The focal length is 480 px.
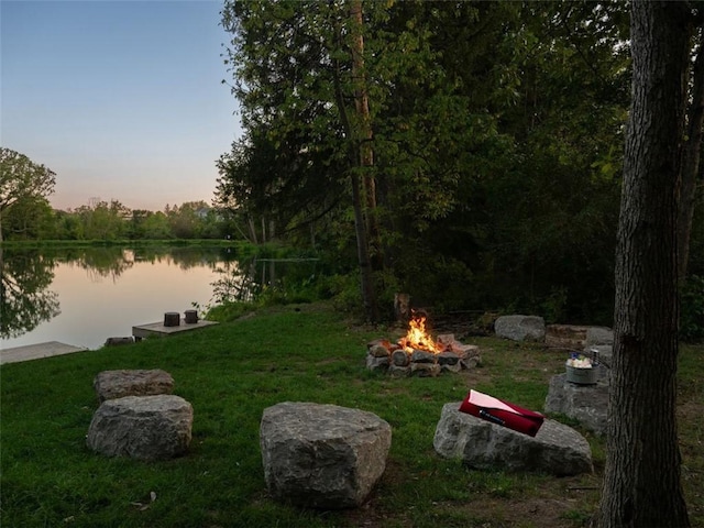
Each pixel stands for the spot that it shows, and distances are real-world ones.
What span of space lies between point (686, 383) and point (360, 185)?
7.75 m

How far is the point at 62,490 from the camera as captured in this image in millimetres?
3293

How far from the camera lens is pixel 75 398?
5.83 meters

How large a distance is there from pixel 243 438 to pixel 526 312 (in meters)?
7.58

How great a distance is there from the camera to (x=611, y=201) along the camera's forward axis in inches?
357

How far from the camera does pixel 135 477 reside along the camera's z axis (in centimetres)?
352

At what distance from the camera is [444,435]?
399 centimetres

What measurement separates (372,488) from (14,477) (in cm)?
257

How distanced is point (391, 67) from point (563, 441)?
23.6 ft

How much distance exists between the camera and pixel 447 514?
120 inches

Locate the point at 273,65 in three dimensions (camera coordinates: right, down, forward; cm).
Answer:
(-159, -401, 976)

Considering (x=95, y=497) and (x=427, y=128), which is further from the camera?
(x=427, y=128)

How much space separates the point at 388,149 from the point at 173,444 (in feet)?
22.9

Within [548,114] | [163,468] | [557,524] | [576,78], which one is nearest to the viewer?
[557,524]

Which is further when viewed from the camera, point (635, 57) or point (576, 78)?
point (576, 78)

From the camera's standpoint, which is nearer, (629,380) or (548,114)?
(629,380)

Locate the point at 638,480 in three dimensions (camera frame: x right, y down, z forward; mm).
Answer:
(1487, 1122, 2508)

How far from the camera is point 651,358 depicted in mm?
2430

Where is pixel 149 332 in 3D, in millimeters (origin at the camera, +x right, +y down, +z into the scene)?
(-5070, 1717, 12070)

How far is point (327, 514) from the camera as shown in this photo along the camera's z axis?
3.12m

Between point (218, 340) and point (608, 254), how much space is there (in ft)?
25.7

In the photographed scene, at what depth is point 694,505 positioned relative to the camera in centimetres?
313

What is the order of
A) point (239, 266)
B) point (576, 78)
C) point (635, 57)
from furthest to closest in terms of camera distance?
1. point (239, 266)
2. point (576, 78)
3. point (635, 57)
